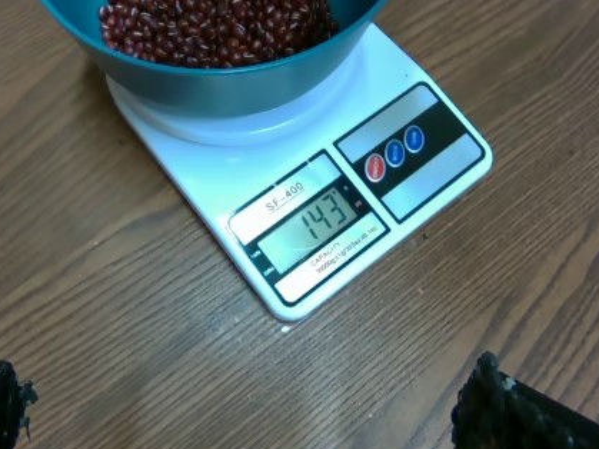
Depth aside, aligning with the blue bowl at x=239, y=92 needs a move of 3mm left and 37mm up.
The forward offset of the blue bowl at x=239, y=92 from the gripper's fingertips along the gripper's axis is 122mm.
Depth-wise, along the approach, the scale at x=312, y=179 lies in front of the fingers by 159mm.
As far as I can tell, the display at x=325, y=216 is 240mm from the camera.
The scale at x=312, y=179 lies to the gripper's right.
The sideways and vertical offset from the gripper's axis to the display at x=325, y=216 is 40mm right and 30mm down.
